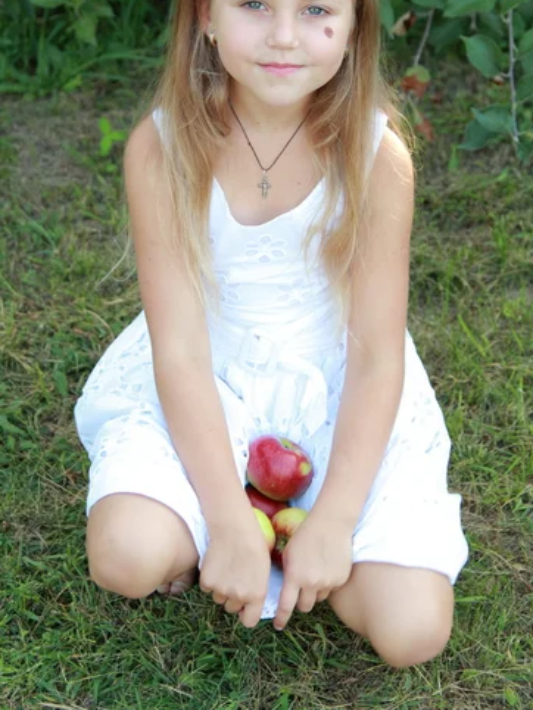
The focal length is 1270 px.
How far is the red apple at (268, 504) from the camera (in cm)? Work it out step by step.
Edges: (245, 487), (285, 507)
Real size ≈ 7.5 cm
Apparent size = √((285 - 245)² + (507 - 487)²) = 45 px
Depth = focal length · real size / apparent size = 1270 · 7.5 / 45 = 211.7 cm
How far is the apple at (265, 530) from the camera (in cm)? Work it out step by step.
Edges: (253, 507), (271, 552)
Real size ≈ 7.7 cm
Apparent size = √((271 - 253)² + (552 - 507)²) = 48 px
Depth = focal length · real size / apparent size = 1270 · 7.7 / 48 = 203.7 cm
